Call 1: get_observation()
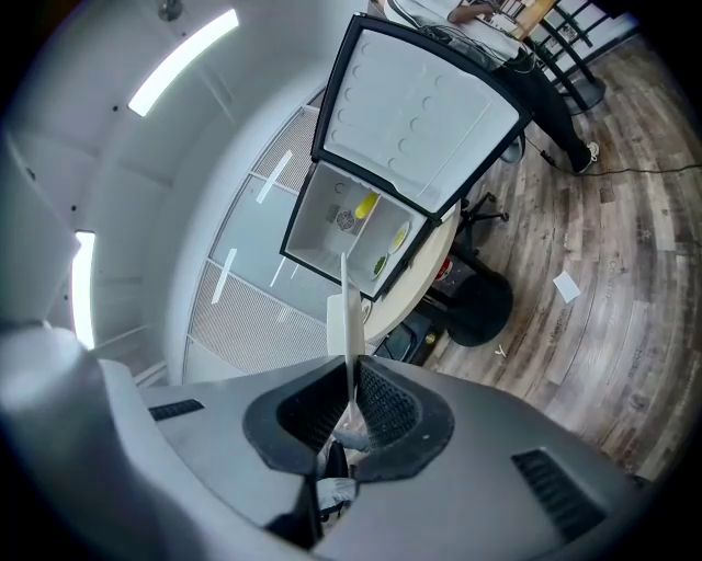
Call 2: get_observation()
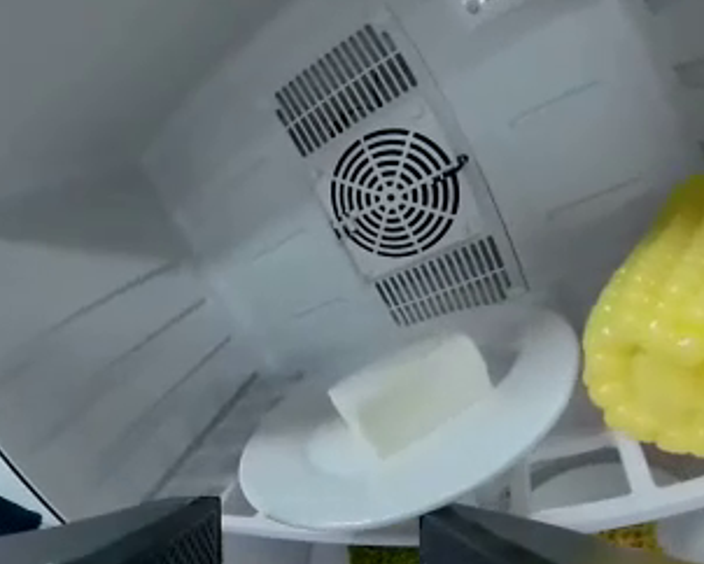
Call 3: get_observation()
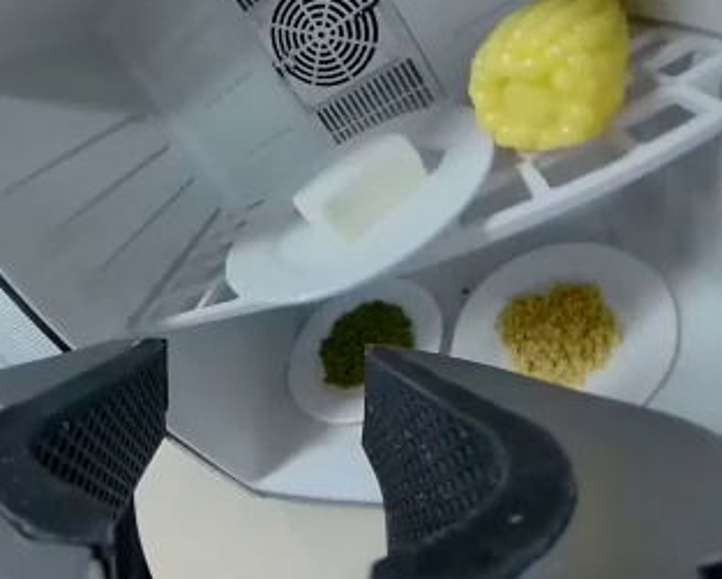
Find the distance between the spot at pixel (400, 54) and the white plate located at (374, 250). About 0.16 metres apart.
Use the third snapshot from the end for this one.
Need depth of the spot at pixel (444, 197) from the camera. The depth is 0.39 metres.
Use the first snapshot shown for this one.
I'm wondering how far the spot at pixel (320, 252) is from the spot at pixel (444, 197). It's about 0.56 metres.
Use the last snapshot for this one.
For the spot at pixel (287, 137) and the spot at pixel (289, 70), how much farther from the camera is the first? Close to 0.05 metres.
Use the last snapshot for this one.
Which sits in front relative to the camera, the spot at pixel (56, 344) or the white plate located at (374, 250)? The white plate located at (374, 250) is closer.
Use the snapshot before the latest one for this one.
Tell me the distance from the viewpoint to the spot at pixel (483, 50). Somewhere near 0.18 metres.
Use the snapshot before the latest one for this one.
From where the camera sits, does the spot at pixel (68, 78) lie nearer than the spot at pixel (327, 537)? No.
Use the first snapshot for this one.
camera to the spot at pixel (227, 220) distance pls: Looks like 1.57 metres.
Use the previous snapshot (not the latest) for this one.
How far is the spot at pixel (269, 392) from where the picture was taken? It's about 0.28 metres away.
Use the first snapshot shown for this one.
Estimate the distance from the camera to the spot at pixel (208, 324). It's about 1.64 metres away.
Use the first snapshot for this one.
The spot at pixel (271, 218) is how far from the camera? Roughly 1.60 metres.
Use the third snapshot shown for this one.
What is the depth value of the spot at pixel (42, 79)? 0.15 metres or so.
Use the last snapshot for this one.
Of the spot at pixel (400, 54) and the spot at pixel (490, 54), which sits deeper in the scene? the spot at pixel (400, 54)
